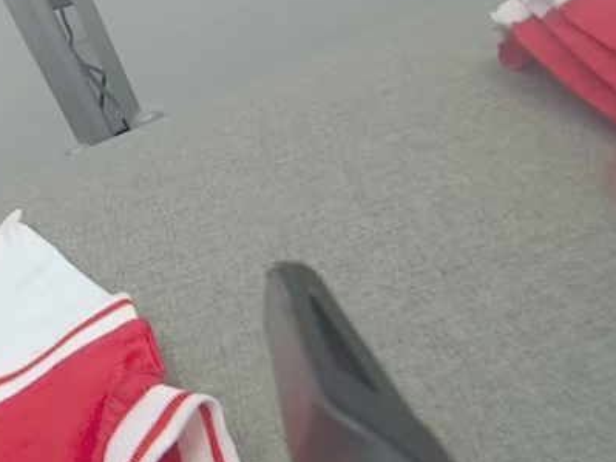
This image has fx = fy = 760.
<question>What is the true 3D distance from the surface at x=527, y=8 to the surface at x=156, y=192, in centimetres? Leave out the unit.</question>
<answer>16.7</answer>
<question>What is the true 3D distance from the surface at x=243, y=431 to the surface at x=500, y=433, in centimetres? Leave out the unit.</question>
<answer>6.7</answer>
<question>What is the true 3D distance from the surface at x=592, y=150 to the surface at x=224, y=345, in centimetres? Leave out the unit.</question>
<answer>14.2</answer>
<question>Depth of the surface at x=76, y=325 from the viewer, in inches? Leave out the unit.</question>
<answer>10.2</answer>
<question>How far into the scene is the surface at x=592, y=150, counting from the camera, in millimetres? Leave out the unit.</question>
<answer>290</answer>
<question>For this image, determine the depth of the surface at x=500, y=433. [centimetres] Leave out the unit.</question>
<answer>21.0</answer>
